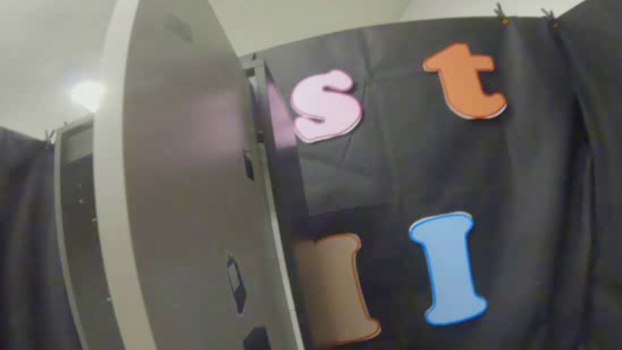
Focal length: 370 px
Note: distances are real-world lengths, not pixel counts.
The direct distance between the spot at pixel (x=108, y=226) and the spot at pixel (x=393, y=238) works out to 82.1 cm.
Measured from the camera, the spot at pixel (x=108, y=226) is 12.8 cm away.
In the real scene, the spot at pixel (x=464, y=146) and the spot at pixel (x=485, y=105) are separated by 14.6 cm, point to point.
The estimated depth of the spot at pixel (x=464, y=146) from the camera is 89.2 cm.
